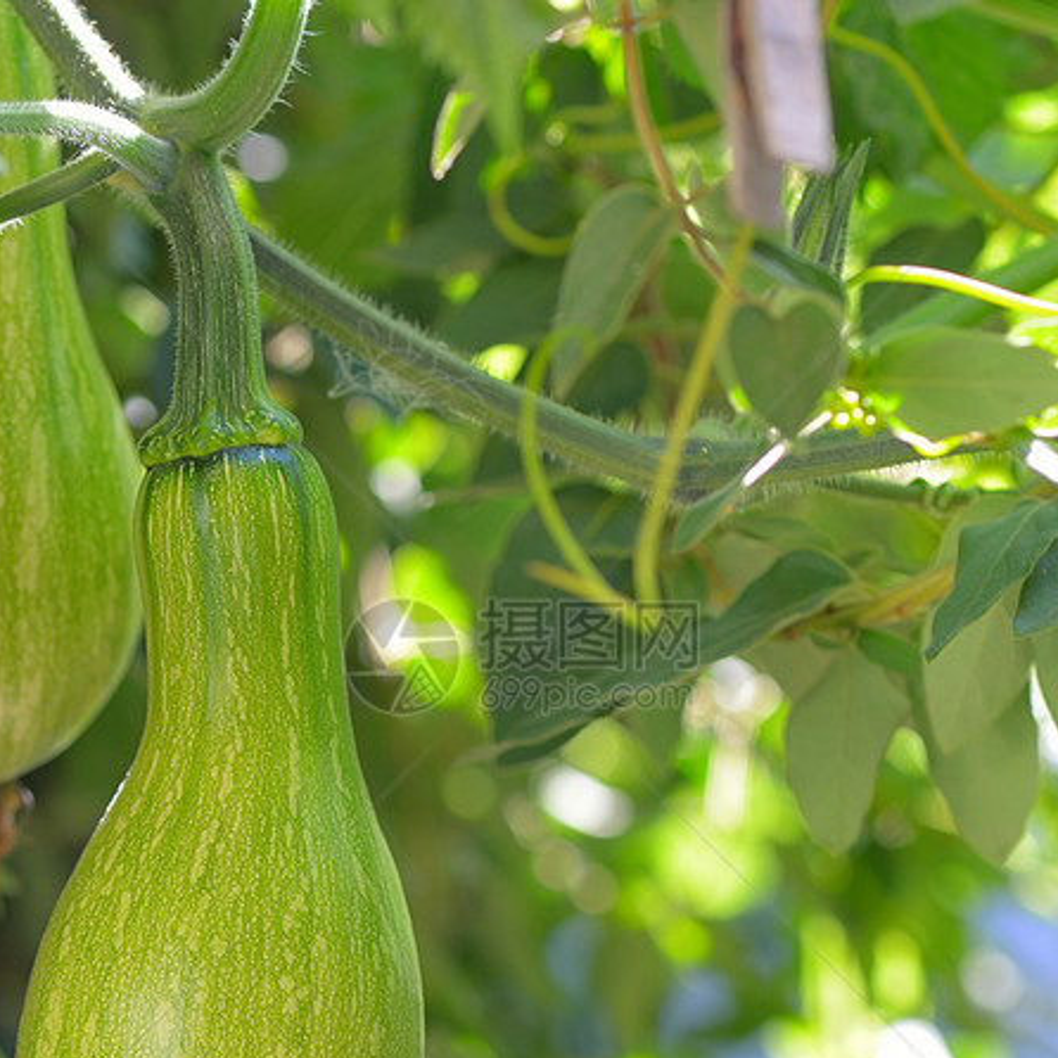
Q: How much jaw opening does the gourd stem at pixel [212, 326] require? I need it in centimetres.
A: Approx. 2.0 centimetres
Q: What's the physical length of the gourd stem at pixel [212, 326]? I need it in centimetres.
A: Approx. 7.0 centimetres
